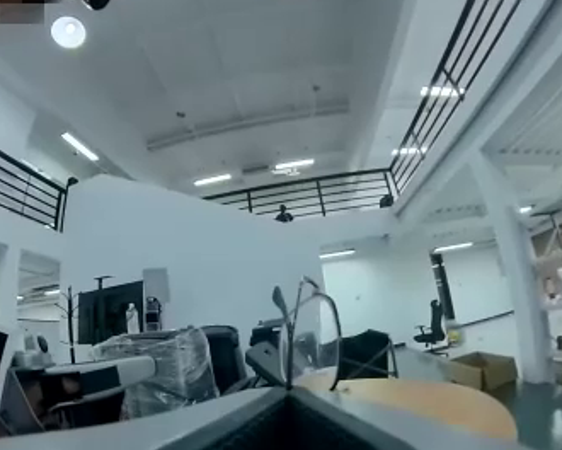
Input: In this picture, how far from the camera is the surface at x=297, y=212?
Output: Somewhere near 5.073 m.
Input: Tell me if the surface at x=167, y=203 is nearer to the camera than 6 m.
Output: yes
